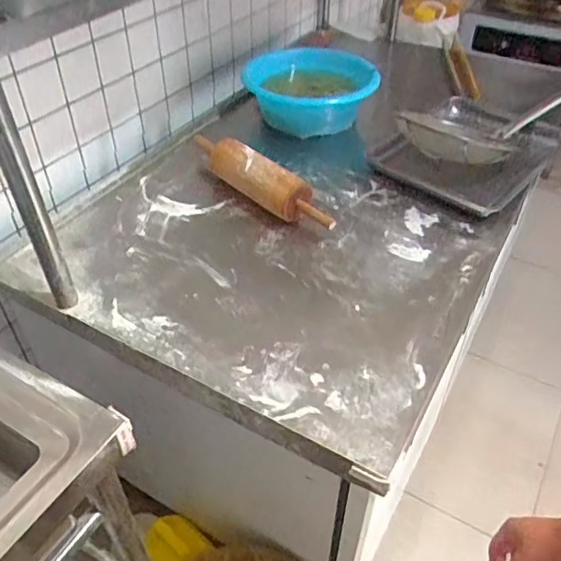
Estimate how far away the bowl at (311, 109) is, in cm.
154.0
